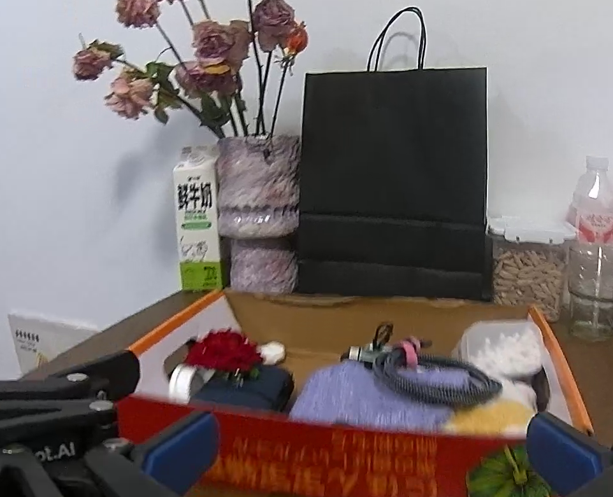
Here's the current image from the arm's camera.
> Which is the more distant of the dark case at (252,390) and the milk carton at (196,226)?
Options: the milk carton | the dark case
the milk carton
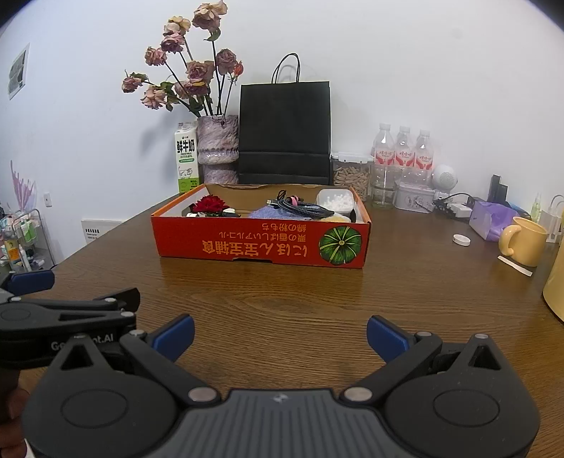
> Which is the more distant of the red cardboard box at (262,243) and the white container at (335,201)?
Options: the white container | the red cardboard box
the white container
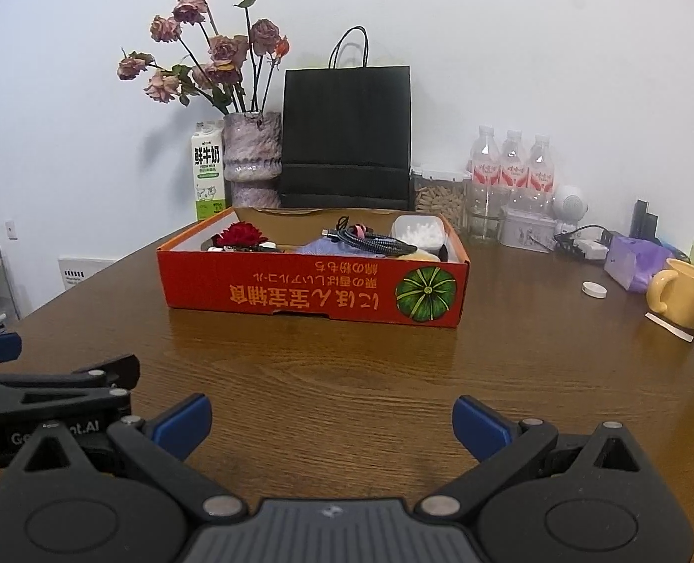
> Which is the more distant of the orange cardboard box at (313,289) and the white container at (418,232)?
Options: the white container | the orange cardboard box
the white container
